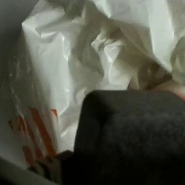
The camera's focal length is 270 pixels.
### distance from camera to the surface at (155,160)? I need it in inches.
5 in.

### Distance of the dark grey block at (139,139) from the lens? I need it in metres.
About 0.11 m from the camera.

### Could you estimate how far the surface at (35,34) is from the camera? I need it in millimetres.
Estimated at 286 mm.

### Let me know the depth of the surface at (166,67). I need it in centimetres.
24 cm.

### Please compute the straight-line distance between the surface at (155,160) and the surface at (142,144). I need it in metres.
Around 0.01 m.

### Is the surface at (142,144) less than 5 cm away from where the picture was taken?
No

